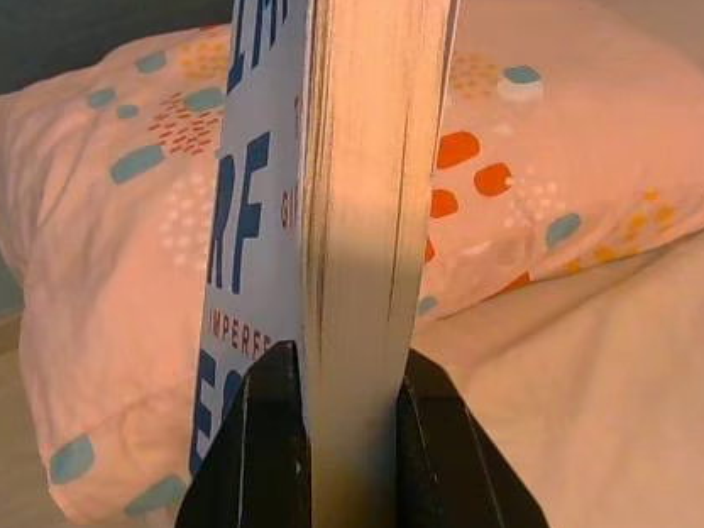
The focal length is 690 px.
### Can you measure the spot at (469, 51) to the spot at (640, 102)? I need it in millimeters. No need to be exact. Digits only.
131

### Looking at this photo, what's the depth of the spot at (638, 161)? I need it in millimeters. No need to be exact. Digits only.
521

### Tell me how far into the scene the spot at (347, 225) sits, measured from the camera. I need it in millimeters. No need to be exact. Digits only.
82

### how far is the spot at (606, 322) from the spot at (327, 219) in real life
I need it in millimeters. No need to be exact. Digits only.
494

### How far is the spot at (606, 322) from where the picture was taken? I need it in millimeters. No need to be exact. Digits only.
534

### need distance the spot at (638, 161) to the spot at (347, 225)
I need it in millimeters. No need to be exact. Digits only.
490

